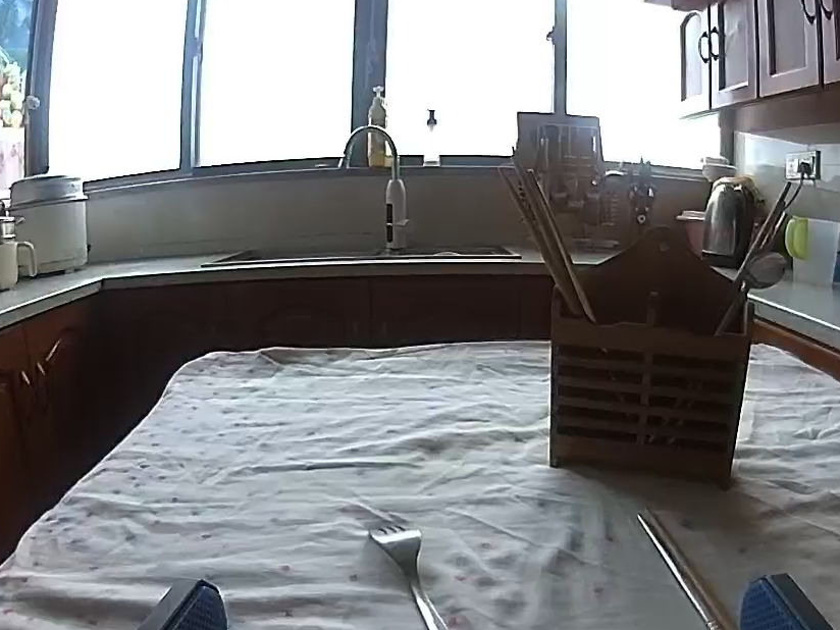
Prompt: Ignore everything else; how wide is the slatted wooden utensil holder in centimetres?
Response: 15.7 cm

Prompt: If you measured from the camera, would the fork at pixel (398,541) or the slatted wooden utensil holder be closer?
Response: the fork

